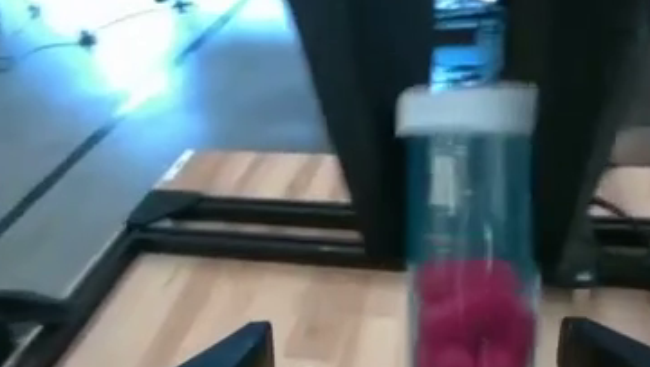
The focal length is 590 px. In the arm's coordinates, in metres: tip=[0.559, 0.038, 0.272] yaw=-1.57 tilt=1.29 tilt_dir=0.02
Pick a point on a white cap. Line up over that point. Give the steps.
White cap: pixel (482, 109)
Going straight down, the gripper lands at: (415, 346)
Error right in the picture ≈ 0.011 m
Error up in the picture ≈ 0.004 m
Picture right, in the arm's axes = (cos(yaw), sin(yaw)) = (cos(-1.57), sin(-1.57)) = (0.001, -1.000)
Picture up, in the arm's axes = (-sin(yaw), cos(yaw)) = (1.000, 0.001)
Move = error right × picture right + error up × picture up = 0.011 × (0.001, -1.000) + 0.004 × (1.000, 0.001) = (0.004, -0.011) m
Goal = tip + move = (0.559, 0.038) + (0.004, -0.011) = (0.563, 0.027) m
Distance to move = √(0.004² + (-0.011)²) = 0.012 m
Lined up already (within 0.02 m)? 0.012 < 0.02, so yes
